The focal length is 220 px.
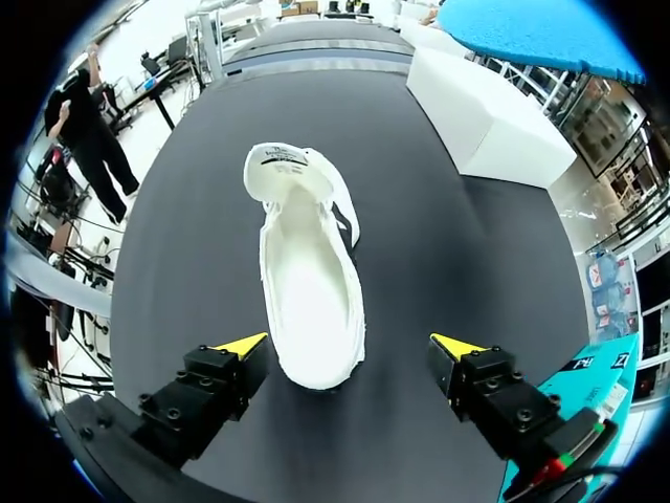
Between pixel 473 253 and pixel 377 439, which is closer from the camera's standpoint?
pixel 377 439

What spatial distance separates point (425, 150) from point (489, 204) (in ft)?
0.513

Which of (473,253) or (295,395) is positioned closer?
(295,395)

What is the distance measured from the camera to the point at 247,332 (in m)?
0.234

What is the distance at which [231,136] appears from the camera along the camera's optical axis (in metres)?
0.359

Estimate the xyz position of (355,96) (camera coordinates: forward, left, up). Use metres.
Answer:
(0.428, -0.012, 0.388)

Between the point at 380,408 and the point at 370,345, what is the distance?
8.0 cm

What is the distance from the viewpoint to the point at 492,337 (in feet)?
0.809

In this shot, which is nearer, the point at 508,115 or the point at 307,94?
the point at 508,115

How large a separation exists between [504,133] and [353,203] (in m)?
0.271

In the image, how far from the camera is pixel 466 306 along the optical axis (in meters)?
0.262

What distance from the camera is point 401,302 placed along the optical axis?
261 millimetres

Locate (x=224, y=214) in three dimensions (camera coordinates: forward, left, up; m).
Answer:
(0.290, 0.191, 0.066)

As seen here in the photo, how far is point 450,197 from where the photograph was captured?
32.6 cm

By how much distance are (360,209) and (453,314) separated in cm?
19.3

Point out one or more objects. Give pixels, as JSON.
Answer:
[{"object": "shoe", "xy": [308, 263]}]

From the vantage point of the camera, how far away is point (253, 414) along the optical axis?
19.7 cm

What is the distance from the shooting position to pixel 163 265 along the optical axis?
0.830ft
